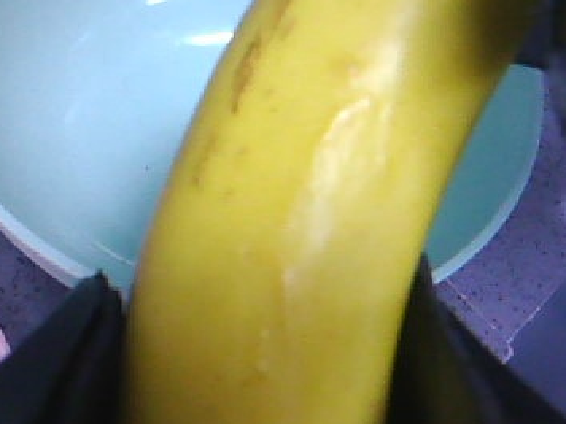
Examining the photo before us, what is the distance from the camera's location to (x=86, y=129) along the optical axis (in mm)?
291

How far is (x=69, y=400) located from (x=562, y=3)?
70 millimetres

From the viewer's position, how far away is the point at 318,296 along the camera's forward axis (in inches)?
3.74

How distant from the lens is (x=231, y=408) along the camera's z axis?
0.317 feet

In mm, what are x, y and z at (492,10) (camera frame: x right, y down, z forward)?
(27, -26, 100)

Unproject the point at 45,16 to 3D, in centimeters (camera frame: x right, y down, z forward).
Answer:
(-8.8, -7.2, 28.3)

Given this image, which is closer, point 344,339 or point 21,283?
point 344,339

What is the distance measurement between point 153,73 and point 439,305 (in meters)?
0.231

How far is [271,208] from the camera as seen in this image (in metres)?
0.094

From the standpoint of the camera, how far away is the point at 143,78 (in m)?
0.311

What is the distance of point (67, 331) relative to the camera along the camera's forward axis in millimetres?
100

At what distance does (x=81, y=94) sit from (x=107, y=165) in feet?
0.101

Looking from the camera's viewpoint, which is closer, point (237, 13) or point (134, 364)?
point (134, 364)

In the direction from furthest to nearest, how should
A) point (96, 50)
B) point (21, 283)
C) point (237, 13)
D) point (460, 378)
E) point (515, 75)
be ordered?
point (237, 13), point (96, 50), point (21, 283), point (515, 75), point (460, 378)

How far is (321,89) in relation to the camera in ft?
0.312

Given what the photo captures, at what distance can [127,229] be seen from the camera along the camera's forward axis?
0.280m

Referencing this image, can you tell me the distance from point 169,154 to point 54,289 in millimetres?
66

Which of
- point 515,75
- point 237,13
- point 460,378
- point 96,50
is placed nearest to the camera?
point 460,378

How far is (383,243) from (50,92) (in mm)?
215

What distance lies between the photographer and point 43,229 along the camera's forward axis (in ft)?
0.807

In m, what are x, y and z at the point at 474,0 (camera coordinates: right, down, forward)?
(0.024, -0.027, 0.098)

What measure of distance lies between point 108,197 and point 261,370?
0.651ft

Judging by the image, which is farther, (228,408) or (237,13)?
(237,13)
